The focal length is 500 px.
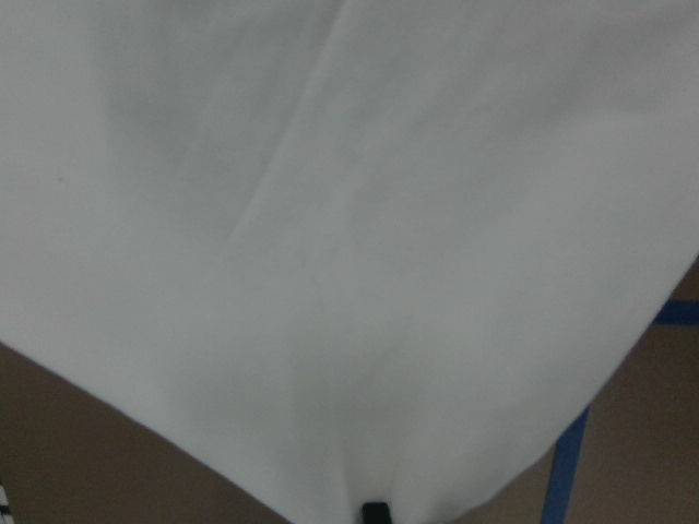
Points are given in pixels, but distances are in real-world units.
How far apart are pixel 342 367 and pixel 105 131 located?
11.8cm

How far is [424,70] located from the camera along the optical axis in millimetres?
163

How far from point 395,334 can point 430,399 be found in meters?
0.026

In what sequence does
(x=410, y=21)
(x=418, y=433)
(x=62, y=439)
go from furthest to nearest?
1. (x=62, y=439)
2. (x=418, y=433)
3. (x=410, y=21)

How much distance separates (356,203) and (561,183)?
0.230ft

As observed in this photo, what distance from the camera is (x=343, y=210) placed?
0.591 ft

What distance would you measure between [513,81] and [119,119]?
13.4 centimetres

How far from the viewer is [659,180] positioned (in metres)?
0.167

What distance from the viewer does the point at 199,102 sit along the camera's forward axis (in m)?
0.171

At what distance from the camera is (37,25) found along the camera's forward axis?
0.167 m

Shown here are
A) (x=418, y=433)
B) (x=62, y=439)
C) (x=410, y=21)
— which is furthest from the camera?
(x=62, y=439)

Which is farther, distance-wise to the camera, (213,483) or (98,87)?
(213,483)

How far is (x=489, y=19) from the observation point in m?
0.156

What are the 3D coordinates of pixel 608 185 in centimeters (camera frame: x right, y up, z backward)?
(8.6, 2.5, -16.8)

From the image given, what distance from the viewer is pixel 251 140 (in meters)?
0.175

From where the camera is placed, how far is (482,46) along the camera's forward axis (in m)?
0.159

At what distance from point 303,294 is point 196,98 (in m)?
0.077

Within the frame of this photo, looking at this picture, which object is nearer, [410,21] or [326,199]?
[410,21]

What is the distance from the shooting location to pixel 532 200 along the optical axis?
0.173 metres

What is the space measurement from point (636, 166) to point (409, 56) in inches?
3.28

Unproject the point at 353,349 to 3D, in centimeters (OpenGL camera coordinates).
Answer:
(0.1, -3.2, -18.1)

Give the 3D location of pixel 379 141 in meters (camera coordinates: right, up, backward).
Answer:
(0.010, 0.041, -0.173)

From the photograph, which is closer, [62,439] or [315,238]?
[315,238]
